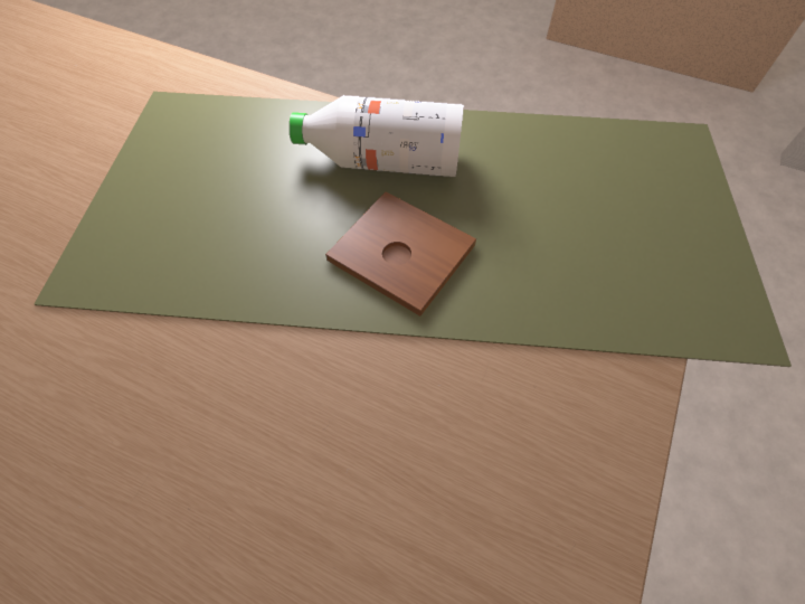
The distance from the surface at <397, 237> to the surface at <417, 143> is 89 mm.
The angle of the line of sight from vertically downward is 31°.
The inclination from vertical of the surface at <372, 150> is 15°.
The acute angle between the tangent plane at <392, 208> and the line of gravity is 90°.
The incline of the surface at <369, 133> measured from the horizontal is 48°.
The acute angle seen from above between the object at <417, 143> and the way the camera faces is 83°.
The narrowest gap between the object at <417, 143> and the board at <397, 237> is 23 mm.
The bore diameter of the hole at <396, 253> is 27 mm.
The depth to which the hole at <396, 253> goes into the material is 6 mm.
